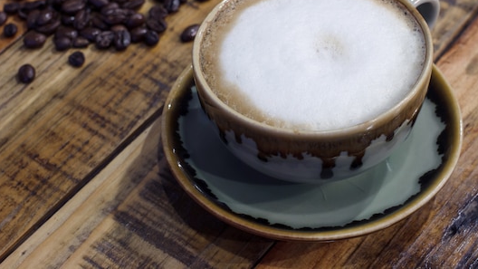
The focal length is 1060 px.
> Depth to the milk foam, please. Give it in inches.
19.2
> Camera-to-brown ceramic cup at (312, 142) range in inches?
18.4
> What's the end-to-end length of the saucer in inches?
5.3
